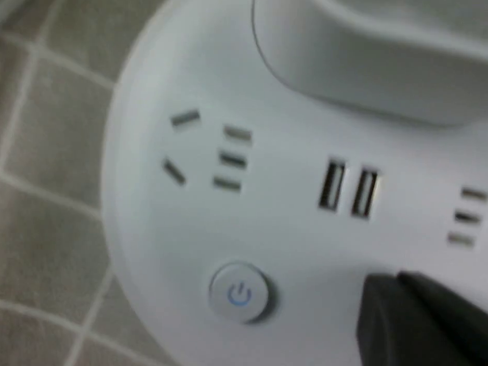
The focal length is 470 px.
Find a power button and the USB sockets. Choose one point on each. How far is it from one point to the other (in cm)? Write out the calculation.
Power button: pixel (239, 292), depth ≈ 12.7 cm
USB sockets: pixel (365, 193), depth ≈ 12.7 cm
Difference across the image ≈ 4.3 cm
Depth difference = 12.7 - 12.7 = 0.0 cm
Total distance = √(difference across the image² + depth difference²) = √(4.3² + 0.0²) = 4.3 cm
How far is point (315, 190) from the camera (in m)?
0.127
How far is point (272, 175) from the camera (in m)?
0.126
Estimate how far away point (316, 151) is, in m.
0.126
